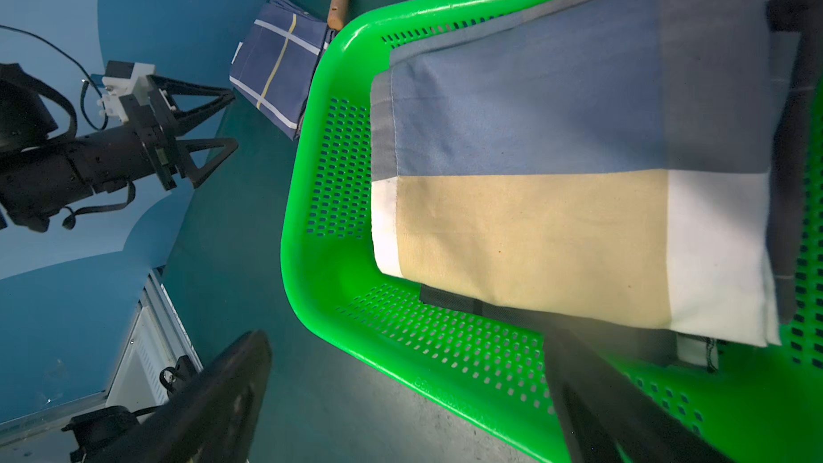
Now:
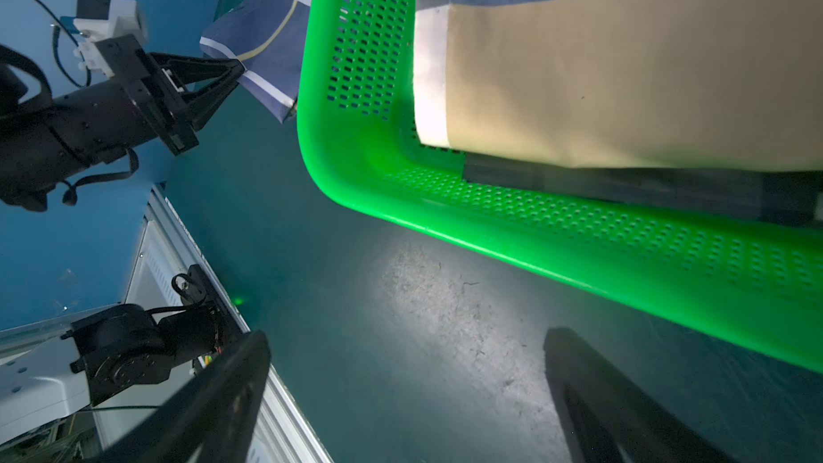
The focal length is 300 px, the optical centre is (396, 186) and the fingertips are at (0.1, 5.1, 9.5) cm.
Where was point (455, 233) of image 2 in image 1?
[399, 371]
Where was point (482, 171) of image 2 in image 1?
[434, 296]
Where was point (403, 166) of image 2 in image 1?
[373, 282]
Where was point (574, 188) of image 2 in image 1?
[504, 317]
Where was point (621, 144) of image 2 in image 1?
[528, 293]
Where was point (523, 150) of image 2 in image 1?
[459, 288]
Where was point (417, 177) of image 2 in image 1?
[381, 298]
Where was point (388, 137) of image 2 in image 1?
[361, 253]
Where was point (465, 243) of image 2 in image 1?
[405, 382]
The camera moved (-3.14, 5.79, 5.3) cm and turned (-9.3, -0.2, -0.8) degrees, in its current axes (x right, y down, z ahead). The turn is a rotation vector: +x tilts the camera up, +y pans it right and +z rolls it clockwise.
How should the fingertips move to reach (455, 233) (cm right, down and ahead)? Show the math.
Match in image 1: (399, 371)
Lens distortion: small, but non-square pixels can throw off triangulation
Estimated depth ≈ 16.5 cm
Right of the camera ≈ 3.2 cm
Down from the camera ≈ 2.4 cm
Offset = (right, down, depth) - fingertips = (3.2, 2.4, 16.5) - (0.1, 5.1, 9.5) = (3.1, -2.7, 7.0) cm
Between the fingers? no
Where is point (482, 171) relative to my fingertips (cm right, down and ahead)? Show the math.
Match in image 1: (434, 296)
Lens distortion: small, but non-square pixels can throw off triangulation
Estimated depth ≈ 23.1 cm
Right of the camera = (x - centre x) × depth / focal length = (482 - 396) × 23.1 / 300 = 6.6 cm
Down from the camera = (y - centre y) × depth / focal length = (171 - 186) × 23.1 / 300 = -1.2 cm
Offset = (right, down, depth) - fingertips = (6.6, -1.2, 23.1) - (0.1, 5.1, 9.5) = (6.5, -6.3, 13.6) cm
Between the fingers? no
